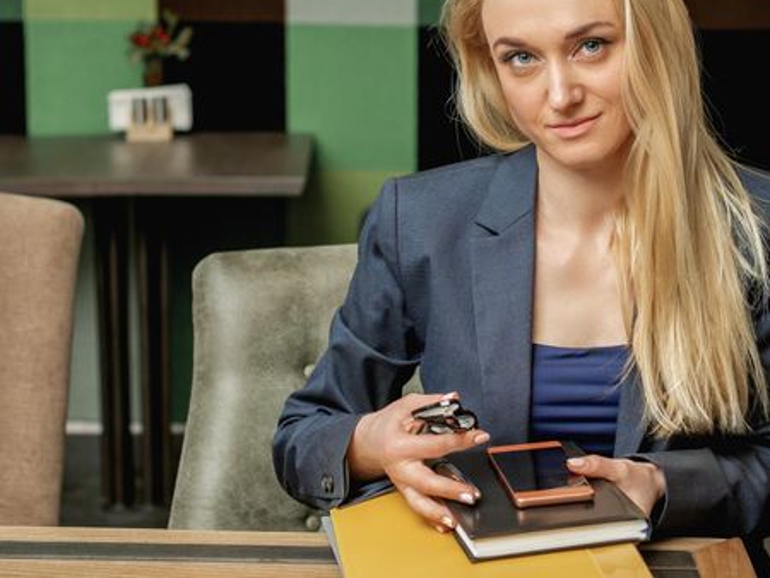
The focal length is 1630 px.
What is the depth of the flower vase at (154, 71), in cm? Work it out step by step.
Edge pixels: (153, 57), (153, 86)
Real span ≈ 8.1 cm
Apparent span = 86 − 57 = 29 px
Depth = focal length × real span / apparent span = 1630 × 8.1 / 29 = 455.3 cm
